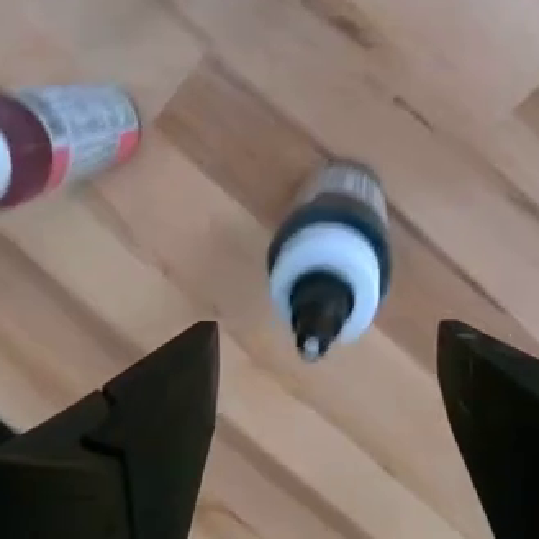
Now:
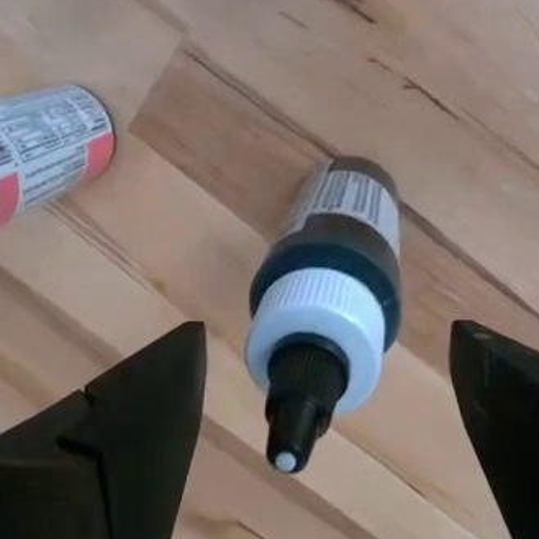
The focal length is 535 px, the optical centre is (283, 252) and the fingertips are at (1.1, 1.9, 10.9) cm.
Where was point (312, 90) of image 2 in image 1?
[314, 101]
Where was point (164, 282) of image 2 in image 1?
[171, 267]
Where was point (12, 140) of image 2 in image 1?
[68, 119]
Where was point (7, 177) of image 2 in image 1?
[62, 149]
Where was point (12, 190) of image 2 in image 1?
[64, 161]
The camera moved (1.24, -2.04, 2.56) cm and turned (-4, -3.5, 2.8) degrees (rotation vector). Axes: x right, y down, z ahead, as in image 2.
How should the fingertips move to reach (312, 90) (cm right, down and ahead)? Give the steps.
Match in image 1: (314, 101)
Lens distortion: small
With the camera's turn undone = (314, 101) rotated by (4, 3.5, -2.8) degrees = (339, 57)
Shift in y = 57 - 90 = -33 px
Pixels from centre = 57 - 252 = -195 px
Depth = (focal length * move down - pixels from centre * move ahead) / shift = (535 * (-2.04) - (-195) * 2.56) / (-33) = (-1091.4 - (-499.2)) / (-33) = -592.2 / (-33) = 17.9 cm
Right of the camera = (x - centre x) * depth / focal length = (312 - 283) * 17.9 / 535 = 1.0 cm
Down from the camera = (y - centre y) * depth / focal length = (90 - 252) * 17.9 / 535 = -5.4 cm
From the fingertips = (right, down, depth) - fingertips = (1.0, -5.4, 17.9) - (1.1, 1.9, 10.9) = (-0.1, -7.3, 7.0) cm
Between the fingers? no
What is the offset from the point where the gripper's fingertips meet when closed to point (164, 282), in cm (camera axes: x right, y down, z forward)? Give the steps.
Match in image 1: (171, 267)
Lens distortion: small
With the camera's turn undone = (171, 267) rotated by (4, 3.5, -2.8) degrees = (205, 234)
Shift in y = 234 - 282 = -48 px
Pixels from centre = 234 - 252 = -18 px
Depth = (focal length * move down - pixels from centre * move ahead) / shift = (535 * (-2.04) - (-18) * 2.56) / (-48) = (-1091.4 - (-46.08)) / (-48) = -1045.32 / (-48) = 21.8 cm
Right of the camera = (x - centre x) * depth / focal length = (164 - 283) * 21.8 / 535 = -4.8 cm
Down from the camera = (y - centre y) * depth / focal length = (282 - 252) * 21.8 / 535 = 1.2 cm
From the fingertips = (right, down, depth) - fingertips = (-4.8, 1.2, 21.8) - (1.1, 1.9, 10.9) = (-5.9, -0.7, 10.9) cm
Between the fingers? no
